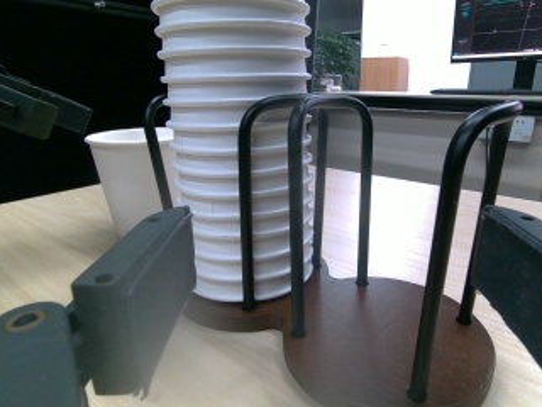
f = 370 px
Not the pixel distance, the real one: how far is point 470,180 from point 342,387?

I'd say 57.2 in.

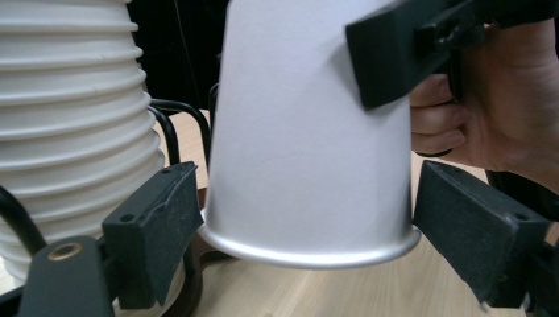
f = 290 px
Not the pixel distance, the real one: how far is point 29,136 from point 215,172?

I'd say 2.9 in.

